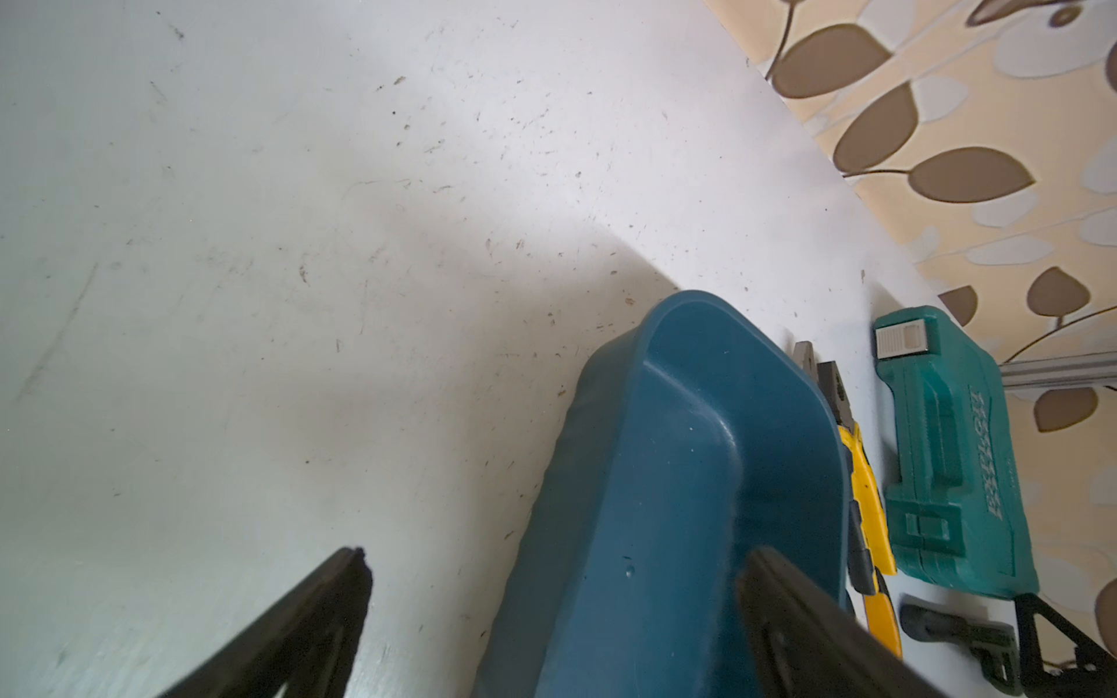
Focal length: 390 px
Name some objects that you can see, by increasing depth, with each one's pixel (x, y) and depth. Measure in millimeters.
- blue plastic bin: [689, 442]; 249 mm
- yellow and black pliers: [871, 557]; 314 mm
- teal plastic tool case: [956, 519]; 325 mm

